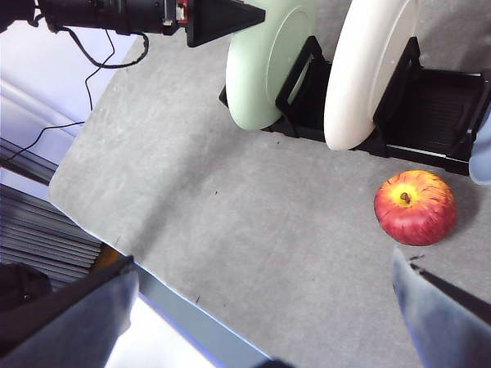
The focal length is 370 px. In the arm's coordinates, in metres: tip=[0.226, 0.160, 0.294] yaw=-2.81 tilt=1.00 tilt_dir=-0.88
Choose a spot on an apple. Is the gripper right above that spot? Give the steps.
Apple: pixel (415, 208)
Where the gripper would land: (408, 358)
Error right in the picture ≈ 0.040 m
Error up in the picture ≈ 0.115 m
Picture right, in the arm's axes = (cos(yaw), sin(yaw)) = (cos(-2.81), sin(-2.81)) = (-0.946, -0.326)
Picture up, in the arm's axes = (-sin(yaw), cos(yaw)) = (0.326, -0.946)
Move = error right · picture right + error up · picture up = 0.040 · (-0.946, -0.326) + 0.115 · (0.326, -0.946) = (0.000, -0.122) m
Goal = tip + move = (0.226, 0.160) + (0.000, -0.122) = (0.226, 0.038) m
Length of the move = √(0.000² + (-0.122)²) = 0.122 m
Lined up (within 0.02 m)? 0.122 ≥ 0.02, so no
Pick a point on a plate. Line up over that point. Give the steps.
Plate: pixel (264, 51)
Where the gripper would land: (408, 358)
Error right in the picture ≈ -0.071 m
Error up in the picture ≈ 0.294 m
Picture right, in the arm's axes = (cos(yaw), sin(yaw)) = (cos(-2.81), sin(-2.81)) = (-0.946, -0.326)
Picture up, in the arm's axes = (-sin(yaw), cos(yaw)) = (0.326, -0.946)
Move = error right · picture right + error up · picture up = -0.071 · (-0.946, -0.326) + 0.294 · (0.326, -0.946) = (0.163, -0.255) m
Goal = tip + move = (0.226, 0.160) + (0.163, -0.255) = (0.389, -0.095) m
Length of the move = √(0.163² + (-0.255)²) = 0.303 m
Lined up already (within 0.02 m)? 0.303 ≥ 0.02, so no
